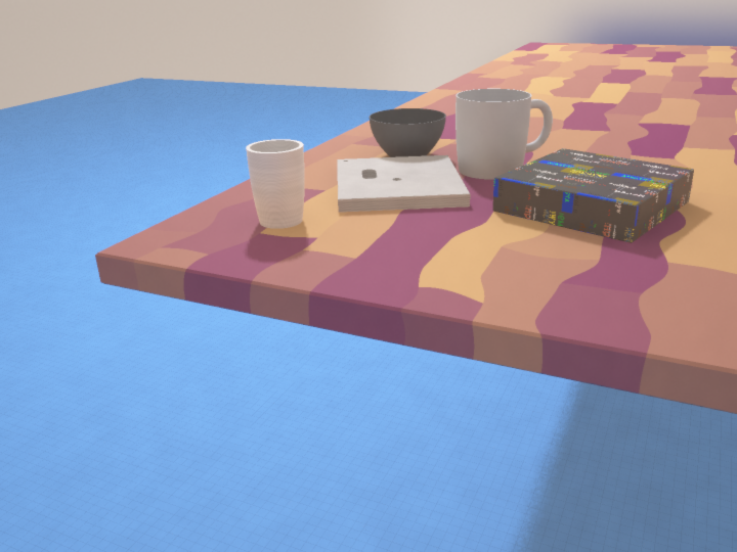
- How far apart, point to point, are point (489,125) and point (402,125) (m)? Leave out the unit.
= 0.111
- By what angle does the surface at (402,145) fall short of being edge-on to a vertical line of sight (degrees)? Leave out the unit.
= 28
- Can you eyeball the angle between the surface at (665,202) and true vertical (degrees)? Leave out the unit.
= 0
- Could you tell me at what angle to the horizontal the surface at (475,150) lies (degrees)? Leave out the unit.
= 85
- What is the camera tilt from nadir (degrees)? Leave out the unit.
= 65
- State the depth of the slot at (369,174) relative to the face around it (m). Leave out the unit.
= 0.008
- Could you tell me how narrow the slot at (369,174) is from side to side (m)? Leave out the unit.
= 0.016
